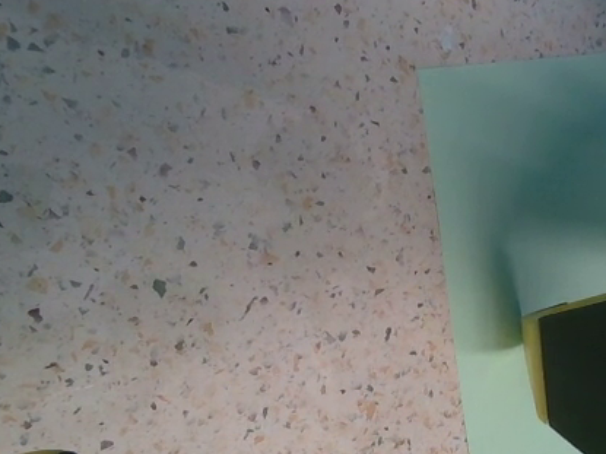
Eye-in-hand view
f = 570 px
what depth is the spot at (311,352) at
16.4 centimetres

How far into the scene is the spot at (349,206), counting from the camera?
16.9 centimetres

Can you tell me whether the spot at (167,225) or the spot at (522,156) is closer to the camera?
the spot at (167,225)

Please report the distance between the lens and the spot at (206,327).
14.9 centimetres

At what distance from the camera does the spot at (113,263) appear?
13.8 centimetres

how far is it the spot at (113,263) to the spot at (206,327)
2.9 centimetres

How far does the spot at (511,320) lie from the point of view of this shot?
20.4 centimetres

